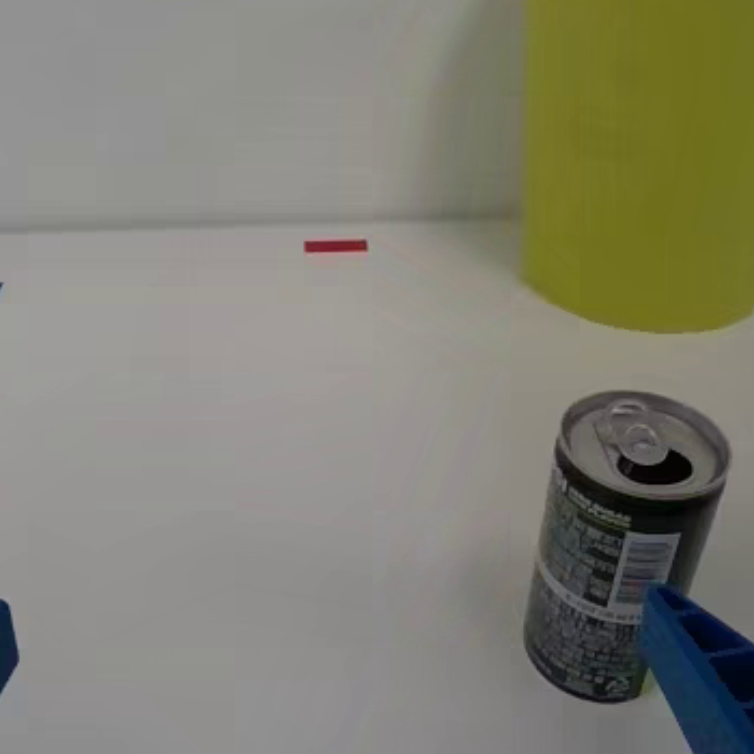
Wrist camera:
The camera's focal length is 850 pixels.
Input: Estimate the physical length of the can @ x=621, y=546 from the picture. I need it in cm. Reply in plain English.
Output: I'd say 11.0 centimeters.
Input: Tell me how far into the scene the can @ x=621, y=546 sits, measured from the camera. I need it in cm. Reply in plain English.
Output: The can @ x=621, y=546 sits about 25.8 centimeters away.
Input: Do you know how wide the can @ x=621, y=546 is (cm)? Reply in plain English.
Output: 4.9 centimeters wide.
